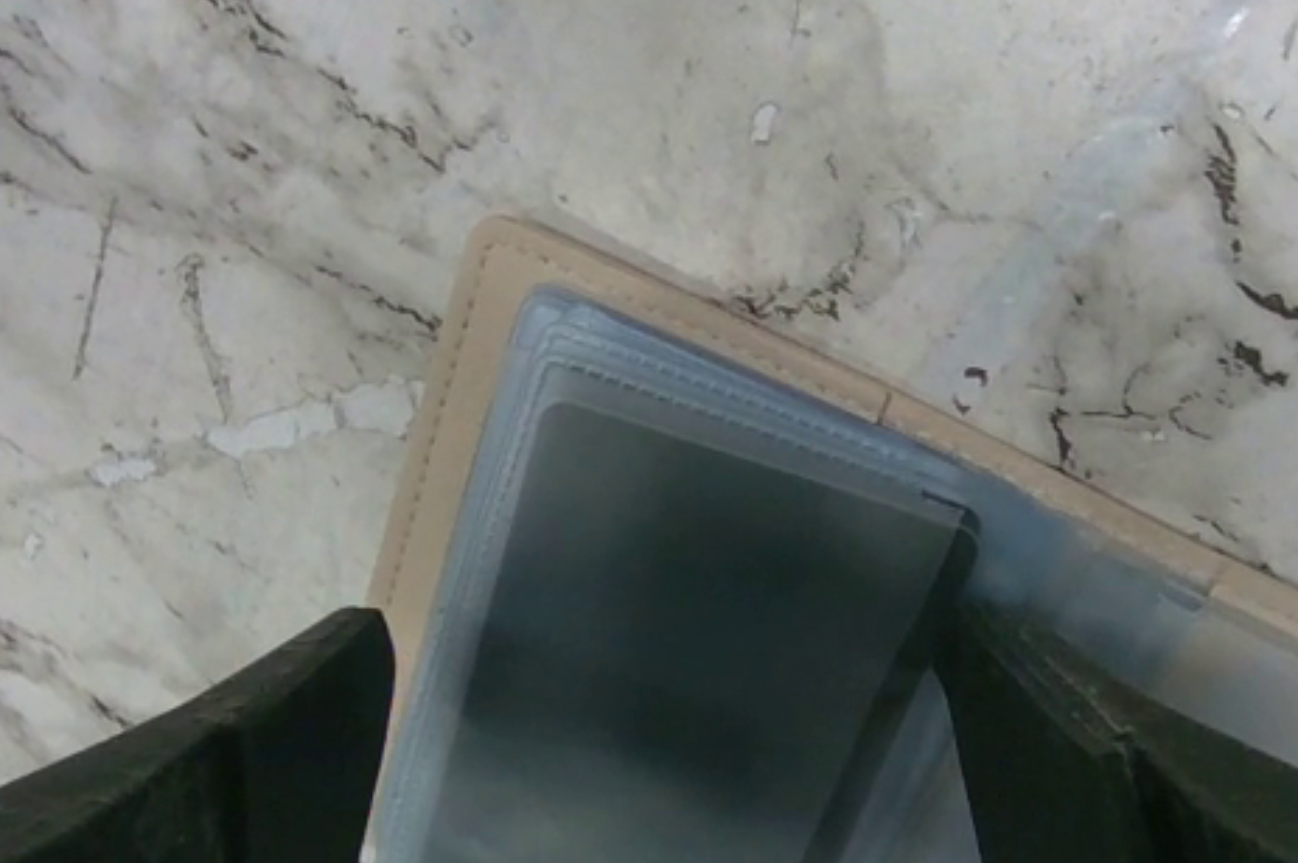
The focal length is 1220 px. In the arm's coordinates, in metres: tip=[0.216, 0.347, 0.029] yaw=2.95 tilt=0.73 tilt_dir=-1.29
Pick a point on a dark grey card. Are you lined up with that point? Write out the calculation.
Dark grey card: at (716, 587)
Where the gripper would land if lowered vertically: (704, 606)
Offset right in the image ≈ 0.002 m
Offset up in the image ≈ 0.002 m
Image right, in the arm's axes = (cos(yaw), sin(yaw)) = (cos(2.95), sin(2.95)) = (-0.982, 0.190)
Image up, in the arm's axes = (-sin(yaw), cos(yaw)) = (-0.190, -0.982)
Move = offset right · image right + offset up · image up = 0.002 · (-0.982, 0.190) + 0.002 · (-0.190, -0.982) = (-0.002, -0.002) m
Goal = tip + move = (0.216, 0.347) + (-0.002, -0.002) = (0.214, 0.345) m
Length of the move = √((-0.002)² + (-0.002)²) = 0.003 m
Lined up (within 0.02 m)? 0.003 < 0.02, so yes
